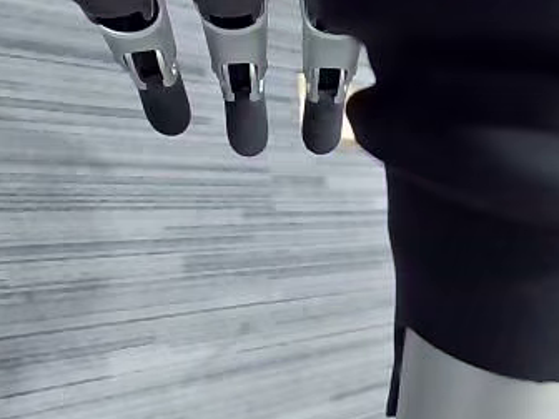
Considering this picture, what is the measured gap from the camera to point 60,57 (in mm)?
624

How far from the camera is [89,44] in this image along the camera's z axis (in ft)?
2.11

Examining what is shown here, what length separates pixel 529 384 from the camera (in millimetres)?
69

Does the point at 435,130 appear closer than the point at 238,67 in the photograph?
Yes

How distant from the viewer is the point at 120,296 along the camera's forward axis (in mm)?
623

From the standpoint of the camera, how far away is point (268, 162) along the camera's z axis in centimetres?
75.4

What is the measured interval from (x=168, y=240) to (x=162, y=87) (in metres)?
0.52

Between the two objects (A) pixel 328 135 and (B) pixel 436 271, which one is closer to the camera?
(B) pixel 436 271

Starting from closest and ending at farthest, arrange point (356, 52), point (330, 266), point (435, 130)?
point (435, 130)
point (356, 52)
point (330, 266)

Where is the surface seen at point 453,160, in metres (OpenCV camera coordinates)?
(0.022, -0.006, 0.060)

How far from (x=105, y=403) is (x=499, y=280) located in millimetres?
619

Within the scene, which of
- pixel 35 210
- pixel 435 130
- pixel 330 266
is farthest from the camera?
pixel 330 266

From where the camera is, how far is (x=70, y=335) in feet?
1.95

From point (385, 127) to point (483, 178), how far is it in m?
0.02

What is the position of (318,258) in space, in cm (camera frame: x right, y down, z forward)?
(6.2, 7.6, 77.9)

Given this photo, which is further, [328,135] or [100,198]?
[100,198]

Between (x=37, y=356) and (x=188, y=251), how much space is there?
19.8 centimetres

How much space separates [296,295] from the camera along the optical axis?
0.75 meters

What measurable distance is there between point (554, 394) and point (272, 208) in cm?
67.9

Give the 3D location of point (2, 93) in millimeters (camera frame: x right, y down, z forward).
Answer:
(-295, -124, 591)

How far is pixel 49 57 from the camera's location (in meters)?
0.62

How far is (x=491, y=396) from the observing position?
0.234 ft

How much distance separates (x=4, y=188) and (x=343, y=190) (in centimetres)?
46.6
